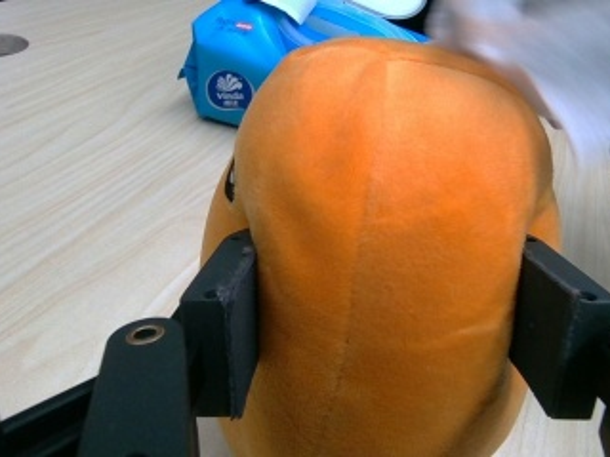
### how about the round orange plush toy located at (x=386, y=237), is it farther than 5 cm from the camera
Yes.

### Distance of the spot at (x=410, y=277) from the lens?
7.2 cm.

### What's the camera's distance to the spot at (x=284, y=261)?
7.8 cm.

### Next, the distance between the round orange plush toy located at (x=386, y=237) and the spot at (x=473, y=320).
2.3 cm.

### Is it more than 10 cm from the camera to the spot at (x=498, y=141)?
No.

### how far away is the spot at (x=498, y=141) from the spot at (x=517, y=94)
1.9 cm.

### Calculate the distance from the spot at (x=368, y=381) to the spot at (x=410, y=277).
2.1 cm.

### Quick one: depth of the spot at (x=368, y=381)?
7.5 cm.

